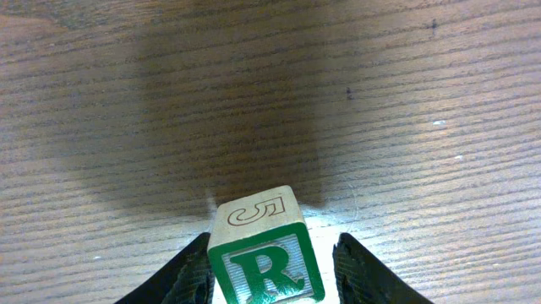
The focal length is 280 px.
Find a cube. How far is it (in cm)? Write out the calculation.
Position in the image: (262, 257)
Edges: (213, 269), (309, 240)
Size in pixels = √((309 - 213)² + (269 - 240)²) = 100 px
Real size ≈ 3.0 cm
Distance = focal length × real size / size in pixels = 280 × 3.0 / 100 = 8.4 cm
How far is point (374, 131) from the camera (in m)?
0.11
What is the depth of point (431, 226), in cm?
11.8
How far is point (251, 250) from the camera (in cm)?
8.0
